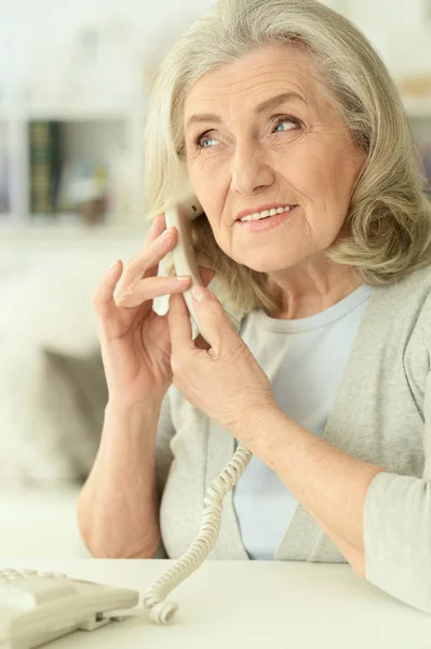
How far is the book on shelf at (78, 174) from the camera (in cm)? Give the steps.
Edge pixels: (52, 120), (52, 215)
Physical size ~ 27.7 cm
Size in the image = 215 - 120 = 95 px
Focal length ~ 1340 px
Distance = focal length * physical size / size in the image = 1340 * 27.7 / 95 = 390.7 cm
